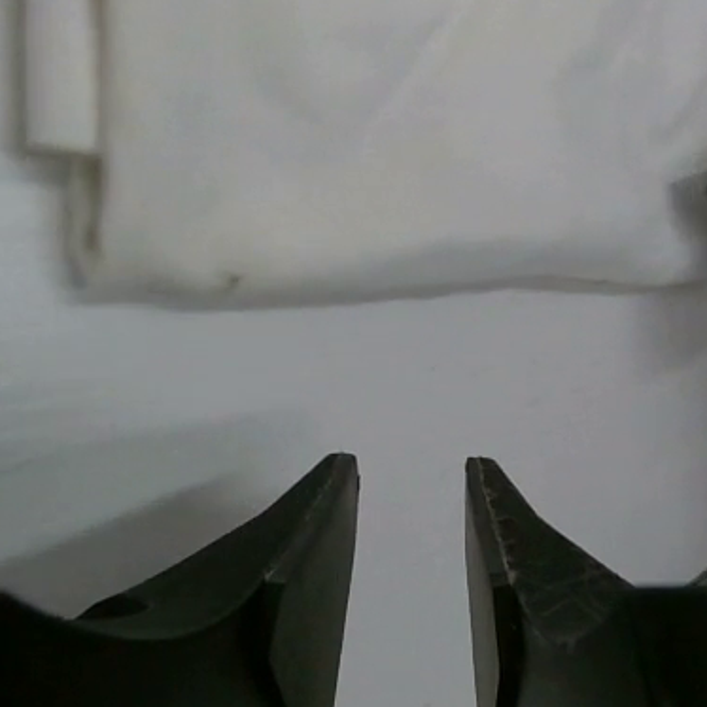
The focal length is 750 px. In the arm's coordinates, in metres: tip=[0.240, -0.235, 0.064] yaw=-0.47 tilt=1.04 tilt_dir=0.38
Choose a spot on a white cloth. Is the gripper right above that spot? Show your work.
White cloth: at (305, 112)
Where the gripper would land: (252, 430)
Gap right in the picture ~ 0.016 m
Gap up in the picture ~ 0.078 m
Picture right, in the arm's axes = (cos(yaw), sin(yaw)) = (cos(-0.47), sin(-0.47)) = (0.892, -0.453)
Picture up, in the arm's axes = (-sin(yaw), cos(yaw)) = (0.453, 0.892)
Move = gap right * picture right + gap up * picture up = 0.016 * (0.892, -0.453) + 0.078 * (0.453, 0.892) = (0.050, 0.062) m
Target = tip + move = (0.240, -0.235) + (0.050, 0.062) = (0.290, -0.173) m
Distance to move = sqrt(0.050**2 + 0.062**2) = 0.080 m
Lined up (within 0.02 m)? 0.080 >= 0.02, so no
